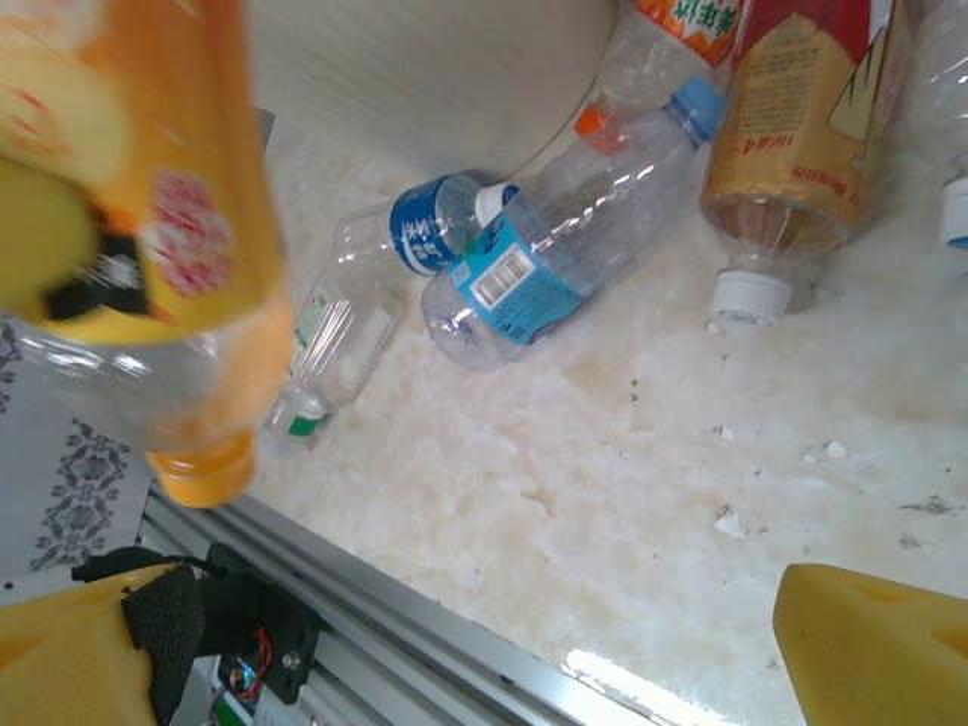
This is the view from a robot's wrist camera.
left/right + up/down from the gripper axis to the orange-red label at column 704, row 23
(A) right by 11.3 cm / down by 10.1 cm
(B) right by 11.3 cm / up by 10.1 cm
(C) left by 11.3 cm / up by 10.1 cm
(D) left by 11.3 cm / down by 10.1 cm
B

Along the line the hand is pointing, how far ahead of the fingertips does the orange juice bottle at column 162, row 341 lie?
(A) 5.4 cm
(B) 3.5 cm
A

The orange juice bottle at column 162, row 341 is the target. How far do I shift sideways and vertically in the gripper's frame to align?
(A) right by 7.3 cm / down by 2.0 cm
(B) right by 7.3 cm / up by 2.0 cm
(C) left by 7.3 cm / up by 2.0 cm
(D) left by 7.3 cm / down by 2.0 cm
C

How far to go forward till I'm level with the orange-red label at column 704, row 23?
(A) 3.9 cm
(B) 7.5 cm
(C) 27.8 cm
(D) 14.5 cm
C

